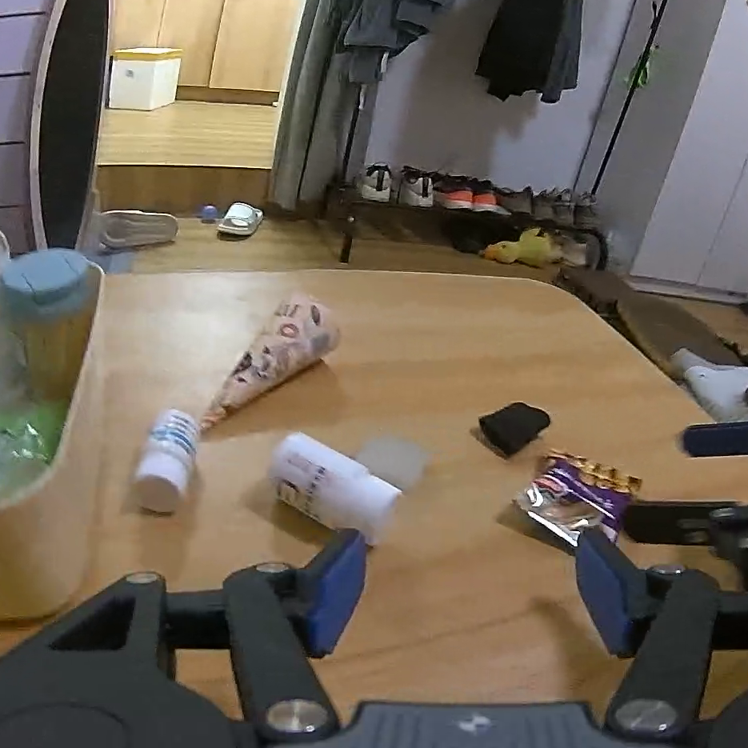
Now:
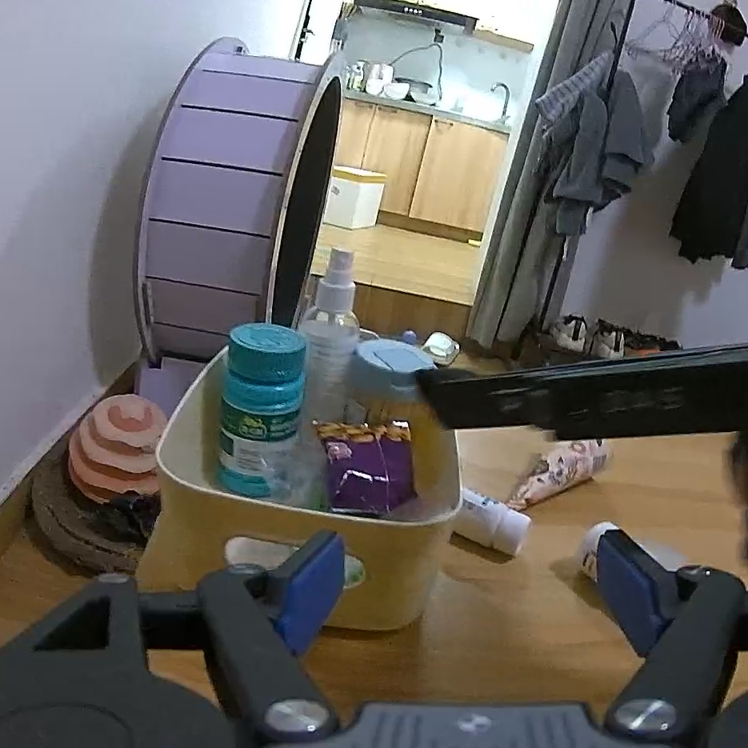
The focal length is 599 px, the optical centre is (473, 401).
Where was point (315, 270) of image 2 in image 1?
[104, 160]
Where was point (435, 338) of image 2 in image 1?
[235, 208]
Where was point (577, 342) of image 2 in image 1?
[382, 192]
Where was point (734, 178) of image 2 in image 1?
[541, 12]
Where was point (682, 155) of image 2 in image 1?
out of view
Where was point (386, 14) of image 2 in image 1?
out of view
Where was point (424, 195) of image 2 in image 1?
[223, 64]
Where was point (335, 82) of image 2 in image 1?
out of view
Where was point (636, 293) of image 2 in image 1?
[443, 135]
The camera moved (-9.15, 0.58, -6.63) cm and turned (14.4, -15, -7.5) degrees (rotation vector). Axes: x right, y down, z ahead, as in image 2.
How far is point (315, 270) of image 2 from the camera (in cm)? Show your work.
Same point in image 1: (104, 160)
Lens distortion: too large to triangulate
Estimated depth ≈ 218.7 cm
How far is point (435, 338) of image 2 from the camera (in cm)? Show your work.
Same point in image 1: (235, 208)
Lens distortion: too large to triangulate
Estimated depth ≈ 213.7 cm
